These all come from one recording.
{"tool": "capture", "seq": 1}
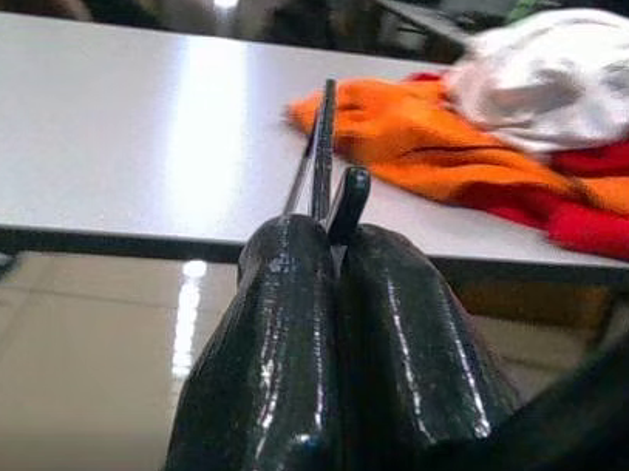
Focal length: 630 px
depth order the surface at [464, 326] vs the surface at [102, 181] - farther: The surface at [102, 181]
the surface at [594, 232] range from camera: 16.4in
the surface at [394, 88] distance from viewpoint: 21.3in
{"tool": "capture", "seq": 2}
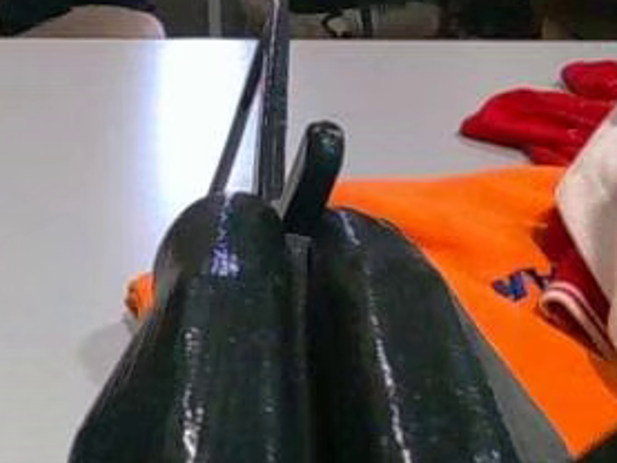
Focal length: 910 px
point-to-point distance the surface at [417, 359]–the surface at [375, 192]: 10.3in
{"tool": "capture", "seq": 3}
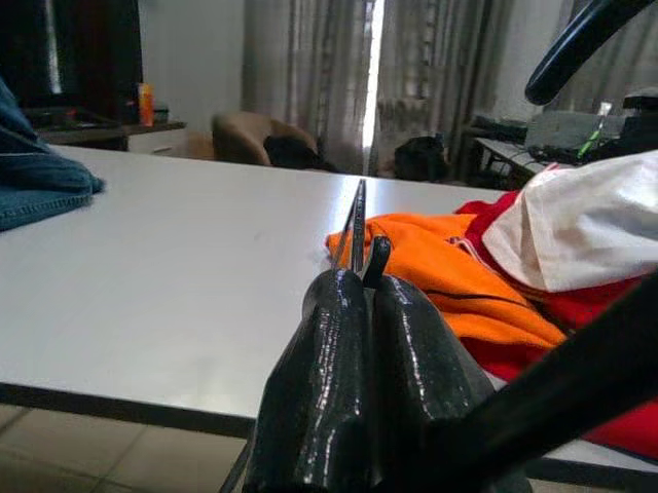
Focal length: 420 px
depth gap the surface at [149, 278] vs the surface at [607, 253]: 4.1in
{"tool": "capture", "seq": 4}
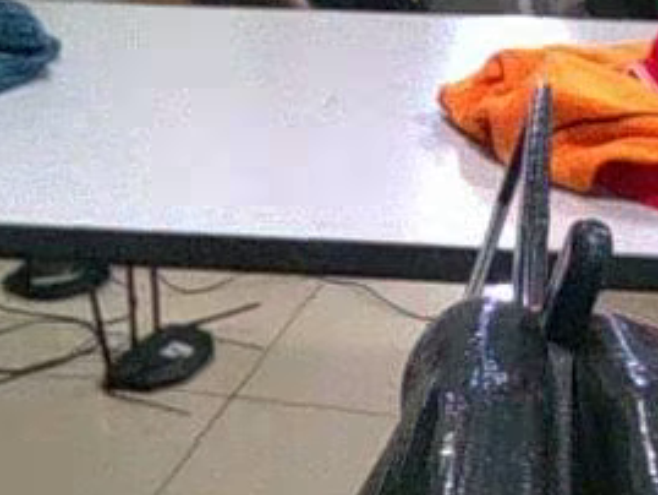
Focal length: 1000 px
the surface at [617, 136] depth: 20.7in
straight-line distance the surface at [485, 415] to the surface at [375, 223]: 16.9in
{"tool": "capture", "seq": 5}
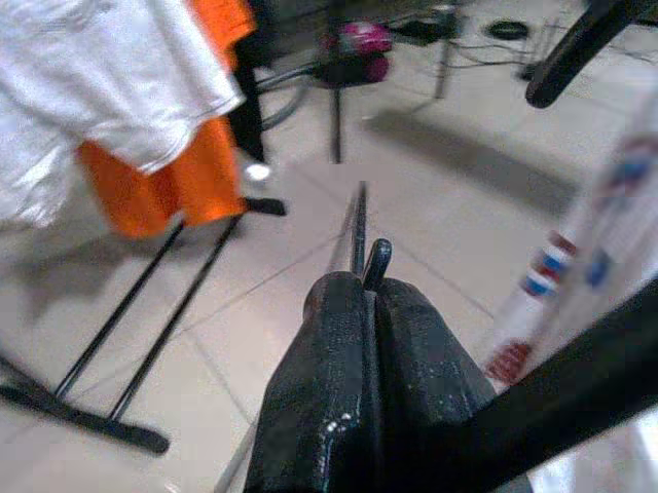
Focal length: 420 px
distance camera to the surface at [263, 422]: 2.5in
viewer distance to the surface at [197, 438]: 30.6in
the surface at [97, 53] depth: 23.3in
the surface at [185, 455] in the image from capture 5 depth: 29.8in
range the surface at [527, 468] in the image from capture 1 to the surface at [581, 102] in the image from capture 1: 17.5in
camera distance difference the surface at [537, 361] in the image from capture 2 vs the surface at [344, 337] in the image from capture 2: 6.5in
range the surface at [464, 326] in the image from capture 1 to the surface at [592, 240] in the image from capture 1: 14.9in
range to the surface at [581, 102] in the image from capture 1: 18.0in
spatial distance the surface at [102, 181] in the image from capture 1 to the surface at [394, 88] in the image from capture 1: 10.5in
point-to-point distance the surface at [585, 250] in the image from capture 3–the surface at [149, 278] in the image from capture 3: 13.3in
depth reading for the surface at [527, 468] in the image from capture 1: 2.5in
